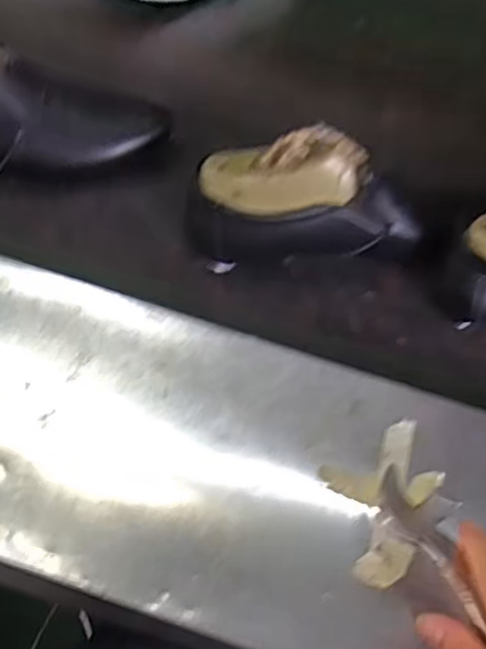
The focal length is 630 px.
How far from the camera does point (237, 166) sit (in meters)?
0.544

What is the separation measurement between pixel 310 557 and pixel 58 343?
10.03 inches

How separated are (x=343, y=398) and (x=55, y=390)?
0.218 m

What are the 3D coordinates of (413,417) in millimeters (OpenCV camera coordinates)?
(127, 71, 469)

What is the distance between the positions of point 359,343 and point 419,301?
0.081 m

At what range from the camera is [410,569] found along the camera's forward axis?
399 millimetres

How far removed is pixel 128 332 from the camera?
50.6cm

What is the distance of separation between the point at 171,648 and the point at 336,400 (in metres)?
0.251

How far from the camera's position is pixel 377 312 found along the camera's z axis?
0.570 m

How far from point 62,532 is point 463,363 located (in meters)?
0.350

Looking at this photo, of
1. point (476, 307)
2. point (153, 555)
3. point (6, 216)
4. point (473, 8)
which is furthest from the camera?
point (473, 8)

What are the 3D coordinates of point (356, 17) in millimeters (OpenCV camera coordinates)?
(123, -318, 795)

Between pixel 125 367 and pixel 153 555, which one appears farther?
pixel 125 367

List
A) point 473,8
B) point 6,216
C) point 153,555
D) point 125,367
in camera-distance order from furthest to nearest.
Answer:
point 473,8 → point 6,216 → point 125,367 → point 153,555

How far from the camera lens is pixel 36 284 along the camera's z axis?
534 millimetres

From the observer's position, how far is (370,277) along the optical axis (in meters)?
0.601

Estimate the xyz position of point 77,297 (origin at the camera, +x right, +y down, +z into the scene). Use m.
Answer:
(-0.134, -0.017, 0.528)

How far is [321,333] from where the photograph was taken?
547 mm

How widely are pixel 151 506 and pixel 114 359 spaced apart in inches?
4.96

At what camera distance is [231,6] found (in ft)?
2.637

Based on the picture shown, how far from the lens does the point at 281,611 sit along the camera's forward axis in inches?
15.14

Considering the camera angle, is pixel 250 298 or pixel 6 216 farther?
pixel 6 216
